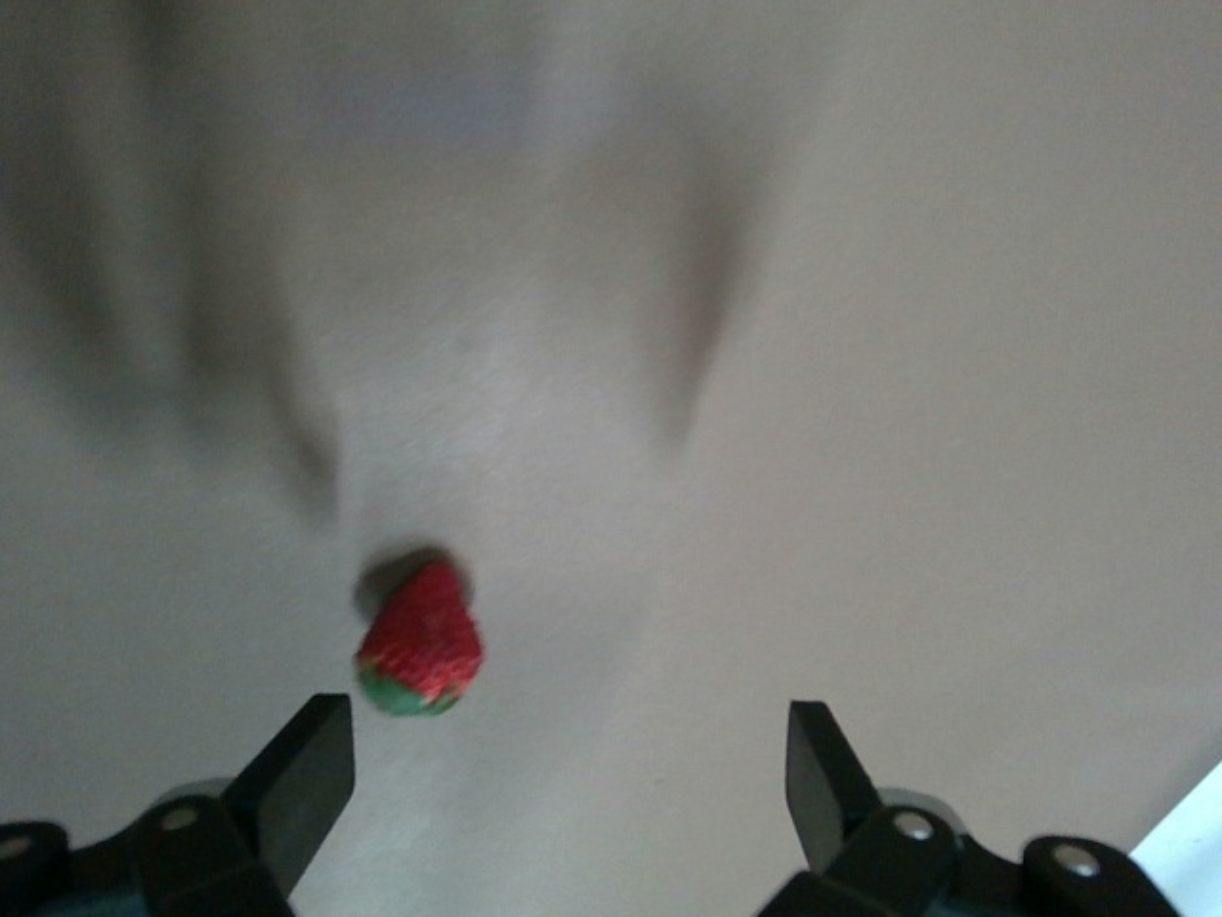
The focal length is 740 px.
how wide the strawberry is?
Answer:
0.029 m.
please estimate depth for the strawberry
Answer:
0.182 m.
